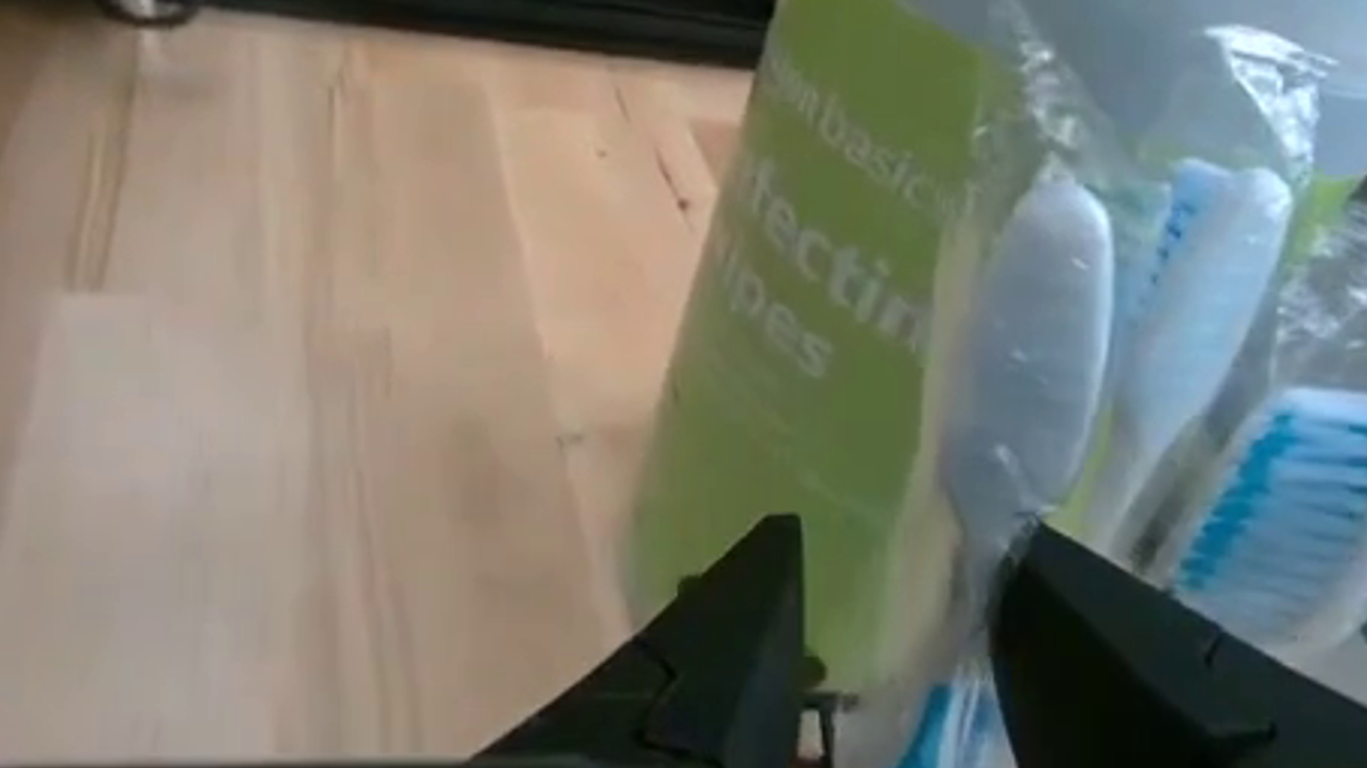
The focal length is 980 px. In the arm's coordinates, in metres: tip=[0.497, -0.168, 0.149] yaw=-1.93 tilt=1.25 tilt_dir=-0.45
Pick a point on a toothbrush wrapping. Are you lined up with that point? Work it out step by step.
Toothbrush wrapping: pixel (959, 646)
Spot straight below the gripper: (909, 547)
Error right in the image ≈ 0.006 m
Error up in the image ≈ -0.010 m
Image right, in the arm's axes = (cos(yaw), sin(yaw)) = (cos(-1.93), sin(-1.93)) = (-0.352, -0.936)
Image up, in the arm's axes = (-sin(yaw), cos(yaw)) = (0.936, -0.352)
Move = error right * image right + error up * image up = 0.006 * (-0.352, -0.936) + (-0.010) * (0.936, -0.352) = (-0.011, -0.002) m
Goal = tip + move = (0.497, -0.168) + (-0.011, -0.002) = (0.486, -0.170) m
Distance to move = sqrt((-0.011)^2 + (-0.002)^2) = 0.011 m
Lined up (within 0.02 m)? 0.011 < 0.02, so yes
